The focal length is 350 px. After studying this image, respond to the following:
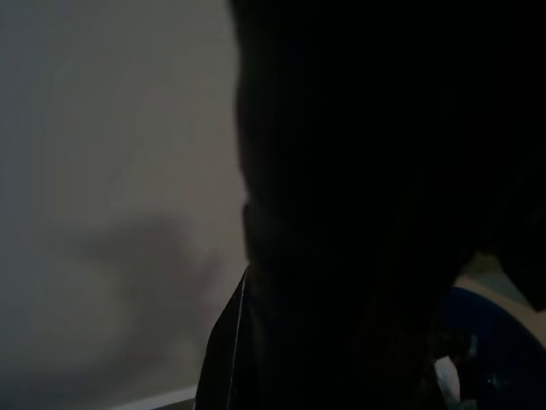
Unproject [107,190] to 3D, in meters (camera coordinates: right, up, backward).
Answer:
(-0.130, 0.008, -0.275)

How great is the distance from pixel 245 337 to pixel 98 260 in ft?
0.940

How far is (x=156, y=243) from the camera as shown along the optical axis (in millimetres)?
322

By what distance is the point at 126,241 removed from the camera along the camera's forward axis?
1.020 ft

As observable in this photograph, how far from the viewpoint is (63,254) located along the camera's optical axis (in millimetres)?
299

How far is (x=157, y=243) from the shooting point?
322mm

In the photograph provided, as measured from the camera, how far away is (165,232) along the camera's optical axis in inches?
12.49

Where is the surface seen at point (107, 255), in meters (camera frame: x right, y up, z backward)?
(-0.149, -0.051, -0.315)

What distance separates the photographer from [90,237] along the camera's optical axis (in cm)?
29.8

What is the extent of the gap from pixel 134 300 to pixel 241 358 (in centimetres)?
32.8

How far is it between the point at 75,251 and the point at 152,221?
2.79 inches

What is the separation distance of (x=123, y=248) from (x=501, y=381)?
705 millimetres

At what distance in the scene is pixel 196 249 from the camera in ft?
1.124

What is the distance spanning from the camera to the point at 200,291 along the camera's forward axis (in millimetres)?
383

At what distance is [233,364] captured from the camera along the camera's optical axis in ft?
0.228

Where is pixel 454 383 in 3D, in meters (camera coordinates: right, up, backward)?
(0.322, -0.323, -0.604)
